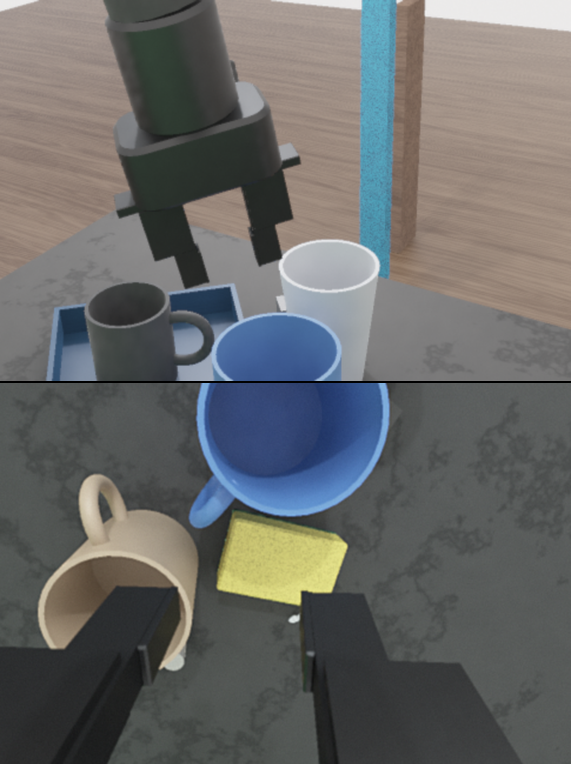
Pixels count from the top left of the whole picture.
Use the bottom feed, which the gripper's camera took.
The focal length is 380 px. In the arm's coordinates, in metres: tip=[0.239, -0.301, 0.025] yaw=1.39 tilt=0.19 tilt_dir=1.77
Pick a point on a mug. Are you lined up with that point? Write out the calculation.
Mug: pixel (289, 417)
Going straight down, the gripper lands at: (227, 502)
Gap right in the image: about 0.050 m
Gap up in the image: about 0.043 m
Image right, in the arm's axes = (cos(yaw), sin(yaw)) = (cos(1.39), sin(1.39)) = (0.180, 0.984)
Image up, in the arm's axes = (-sin(yaw), cos(yaw)) = (-0.984, 0.180)
Move = gap right * image right + gap up * image up = 0.050 * (0.180, 0.984) + 0.043 * (-0.984, 0.180) = (-0.033, 0.057) m
Target = tip + move = (0.239, -0.301) + (-0.033, 0.057) = (0.206, -0.244) m
Length of the move = sqrt((-0.033)^2 + 0.057^2) = 0.066 m
Lined up (within 0.02 m)? 0.066 >= 0.02, so no
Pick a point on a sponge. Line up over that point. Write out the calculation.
Sponge: pixel (278, 558)
Going straight down, the gripper lands at: (227, 502)
Gap right in the image: about 0.039 m
Gap up in the image: about -0.060 m
Image right, in the arm's axes = (cos(yaw), sin(yaw)) = (cos(1.39), sin(1.39)) = (0.180, 0.984)
Image up, in the arm's axes = (-sin(yaw), cos(yaw)) = (-0.984, 0.180)
Move = gap right * image right + gap up * image up = 0.039 * (0.180, 0.984) + (-0.060) * (-0.984, 0.180) = (0.066, 0.028) m
Target = tip + move = (0.239, -0.301) + (0.066, 0.028) = (0.305, -0.273) m
Length of the move = sqrt(0.066^2 + 0.028^2) = 0.072 m
Already lined up (within 0.02 m)? 0.072 >= 0.02, so no
